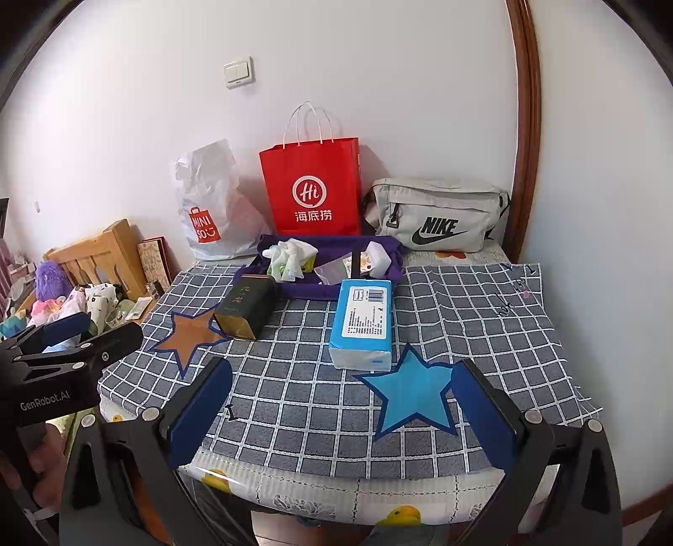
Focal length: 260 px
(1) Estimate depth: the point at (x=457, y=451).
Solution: 26.2 cm
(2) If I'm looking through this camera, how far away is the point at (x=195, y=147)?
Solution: 64.3 cm
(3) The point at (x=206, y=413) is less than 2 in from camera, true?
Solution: No
